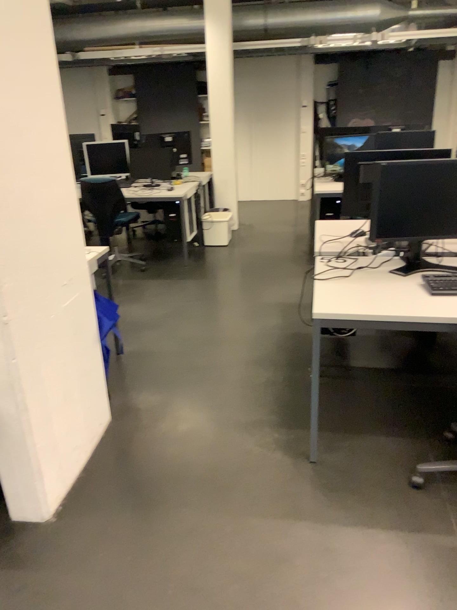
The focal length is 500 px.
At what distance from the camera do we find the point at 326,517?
6.44 feet

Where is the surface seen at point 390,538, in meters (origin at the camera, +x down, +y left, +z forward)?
(0.88, -0.60, 1.85)

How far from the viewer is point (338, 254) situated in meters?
2.75

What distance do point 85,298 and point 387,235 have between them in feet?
4.75

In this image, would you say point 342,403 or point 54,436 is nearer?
point 54,436

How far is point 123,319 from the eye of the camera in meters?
3.86

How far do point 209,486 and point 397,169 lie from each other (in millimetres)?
1673

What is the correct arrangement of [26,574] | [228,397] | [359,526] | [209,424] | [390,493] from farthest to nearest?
[228,397] > [209,424] > [390,493] > [359,526] > [26,574]

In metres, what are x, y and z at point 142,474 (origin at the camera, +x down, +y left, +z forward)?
(0.78, 0.37, 2.23)

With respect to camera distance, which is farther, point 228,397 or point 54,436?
point 228,397

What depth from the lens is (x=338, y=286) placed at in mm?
2271

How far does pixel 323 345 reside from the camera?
10.8 ft

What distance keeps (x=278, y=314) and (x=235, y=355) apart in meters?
0.70

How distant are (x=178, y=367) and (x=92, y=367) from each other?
78cm

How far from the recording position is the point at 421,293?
7.07 feet

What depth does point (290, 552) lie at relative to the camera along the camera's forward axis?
182 centimetres

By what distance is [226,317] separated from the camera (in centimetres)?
384

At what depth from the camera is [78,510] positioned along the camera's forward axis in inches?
80.7

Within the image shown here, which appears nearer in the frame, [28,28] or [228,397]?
[28,28]

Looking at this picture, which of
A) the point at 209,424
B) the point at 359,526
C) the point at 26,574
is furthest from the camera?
the point at 209,424

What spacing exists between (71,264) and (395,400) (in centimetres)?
179

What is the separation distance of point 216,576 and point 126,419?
1076 mm

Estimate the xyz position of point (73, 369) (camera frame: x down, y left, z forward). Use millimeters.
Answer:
(310, 671, 2203)
